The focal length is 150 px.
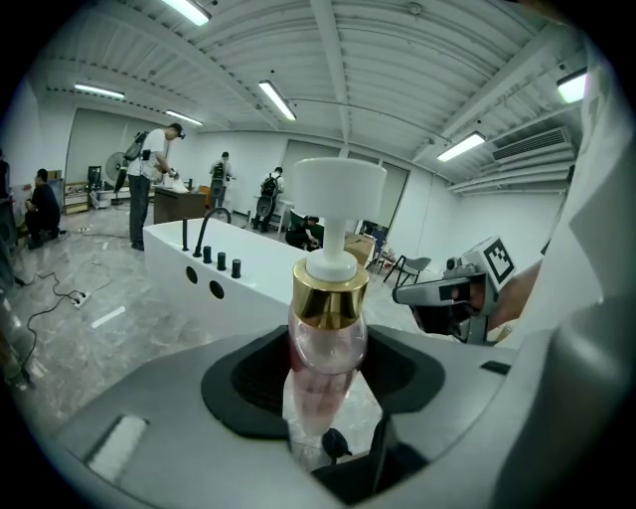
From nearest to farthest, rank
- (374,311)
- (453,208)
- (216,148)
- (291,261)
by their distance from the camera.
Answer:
(291,261) → (374,311) → (453,208) → (216,148)

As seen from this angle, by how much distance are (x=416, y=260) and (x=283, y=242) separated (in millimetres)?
2649

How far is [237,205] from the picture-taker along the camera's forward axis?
4259 millimetres

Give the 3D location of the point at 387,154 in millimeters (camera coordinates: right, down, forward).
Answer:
(1724, -2533, 3279)

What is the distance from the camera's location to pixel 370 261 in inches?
101.17

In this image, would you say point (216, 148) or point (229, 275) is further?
point (216, 148)

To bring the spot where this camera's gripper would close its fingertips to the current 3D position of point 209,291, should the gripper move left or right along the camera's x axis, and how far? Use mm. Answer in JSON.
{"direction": "left", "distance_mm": 612}

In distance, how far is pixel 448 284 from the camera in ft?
0.517

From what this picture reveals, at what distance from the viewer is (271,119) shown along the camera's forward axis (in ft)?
9.723

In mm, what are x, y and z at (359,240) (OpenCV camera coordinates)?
(669, -217, 2514)

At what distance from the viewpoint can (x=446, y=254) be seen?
11.001ft

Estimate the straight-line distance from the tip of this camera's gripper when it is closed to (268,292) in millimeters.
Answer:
599

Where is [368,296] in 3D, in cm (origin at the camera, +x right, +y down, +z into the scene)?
(69.8, 64.0, 207.8)

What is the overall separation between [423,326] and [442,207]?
4427 mm

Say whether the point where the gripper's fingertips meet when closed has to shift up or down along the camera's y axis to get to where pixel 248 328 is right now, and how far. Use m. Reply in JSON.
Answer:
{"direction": "down", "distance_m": 0.356}

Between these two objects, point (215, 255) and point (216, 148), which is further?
point (216, 148)

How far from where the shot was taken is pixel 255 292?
0.630 m

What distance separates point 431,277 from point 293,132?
519.1cm

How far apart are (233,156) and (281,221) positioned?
2918 millimetres

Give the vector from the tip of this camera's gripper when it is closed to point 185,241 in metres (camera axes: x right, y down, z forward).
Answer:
(-0.775, -0.120, 0.576)

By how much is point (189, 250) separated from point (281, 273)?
584 mm

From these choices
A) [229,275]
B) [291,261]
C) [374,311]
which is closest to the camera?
[229,275]

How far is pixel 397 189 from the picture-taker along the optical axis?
3.512m

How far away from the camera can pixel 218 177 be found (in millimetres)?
3153

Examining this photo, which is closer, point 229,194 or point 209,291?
point 209,291

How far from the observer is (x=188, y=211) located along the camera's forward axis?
1585mm

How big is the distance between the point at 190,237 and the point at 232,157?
4.651m
